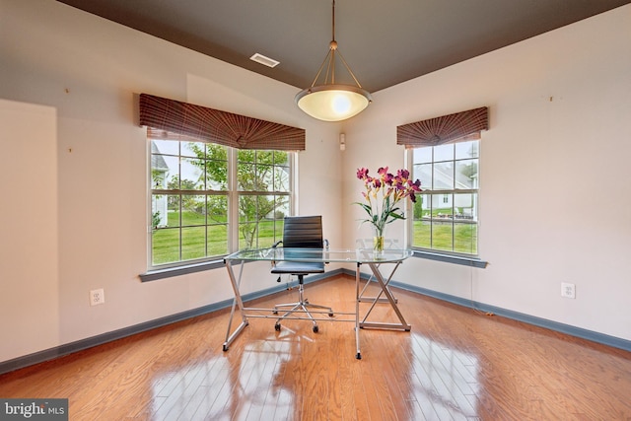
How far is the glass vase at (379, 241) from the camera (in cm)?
252.0
